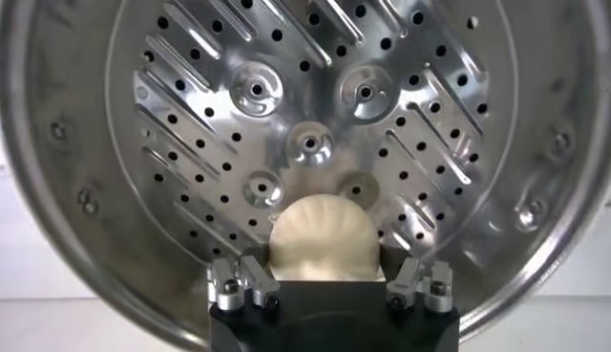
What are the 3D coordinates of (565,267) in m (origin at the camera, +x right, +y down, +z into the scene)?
(0.384, 0.134, 0.464)

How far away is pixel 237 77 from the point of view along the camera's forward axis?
0.203m

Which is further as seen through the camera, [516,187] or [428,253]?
[428,253]

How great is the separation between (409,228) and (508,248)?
0.070 metres

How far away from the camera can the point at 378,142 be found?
0.718ft

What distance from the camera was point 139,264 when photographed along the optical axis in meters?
0.219

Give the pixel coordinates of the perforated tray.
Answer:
[305, 143]

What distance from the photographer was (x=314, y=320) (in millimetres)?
131

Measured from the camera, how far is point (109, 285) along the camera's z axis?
19.2cm

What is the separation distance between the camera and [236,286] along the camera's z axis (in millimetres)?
147

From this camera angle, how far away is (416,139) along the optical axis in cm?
21.8

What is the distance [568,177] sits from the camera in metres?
0.169

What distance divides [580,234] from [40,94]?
0.951 feet

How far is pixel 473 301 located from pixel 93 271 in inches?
9.18

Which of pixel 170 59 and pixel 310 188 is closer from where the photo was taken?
pixel 170 59

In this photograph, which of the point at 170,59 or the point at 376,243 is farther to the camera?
the point at 376,243

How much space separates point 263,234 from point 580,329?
1.611 feet

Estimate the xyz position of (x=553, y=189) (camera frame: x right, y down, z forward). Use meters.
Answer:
(0.141, 0.007, 0.179)
